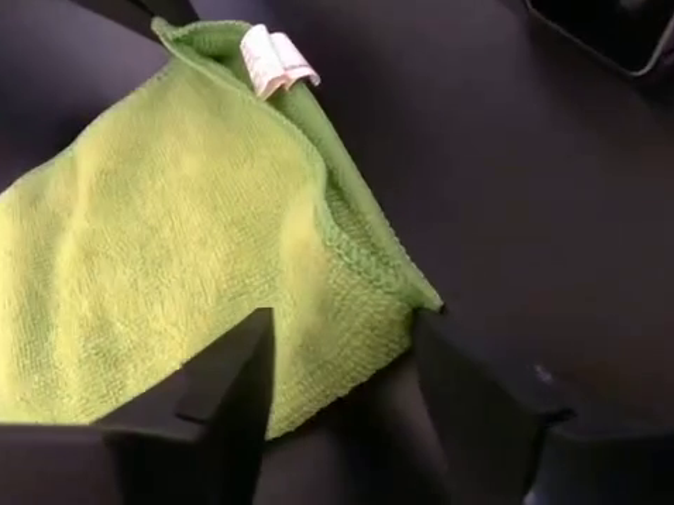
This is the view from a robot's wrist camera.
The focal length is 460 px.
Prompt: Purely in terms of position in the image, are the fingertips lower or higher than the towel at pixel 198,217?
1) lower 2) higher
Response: 1) lower

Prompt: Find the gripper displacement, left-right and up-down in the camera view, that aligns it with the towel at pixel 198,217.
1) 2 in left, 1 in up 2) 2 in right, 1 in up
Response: 1) 2 in left, 1 in up

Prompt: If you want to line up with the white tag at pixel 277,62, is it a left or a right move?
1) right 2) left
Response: 2) left

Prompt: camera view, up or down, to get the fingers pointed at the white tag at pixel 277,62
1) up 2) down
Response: 1) up

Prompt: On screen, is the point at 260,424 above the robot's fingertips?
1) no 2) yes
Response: 1) no

